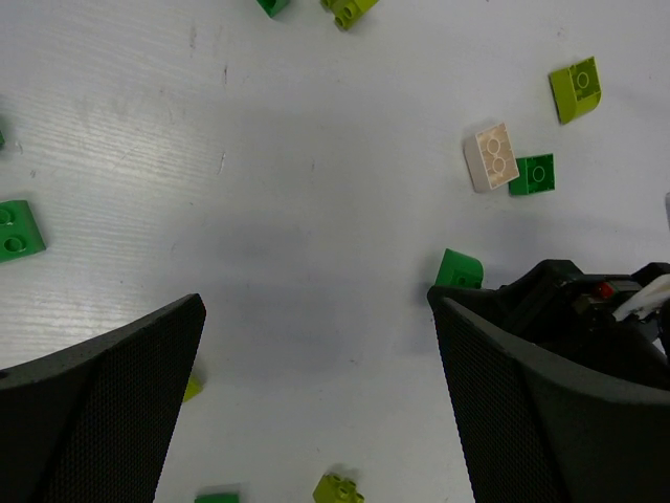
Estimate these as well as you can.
Input: The pale peach lego located at <490, 156> is how far from the camera? Answer in a sentence.
Output: It's 33 centimetres away.
Input: The green lego located at <459, 268> is less than 20 centimetres from camera, true? Return a boolean.
Output: false
Input: Camera distance of the surface at <313, 174>? Tell me briefly.
Output: About 30 centimetres.
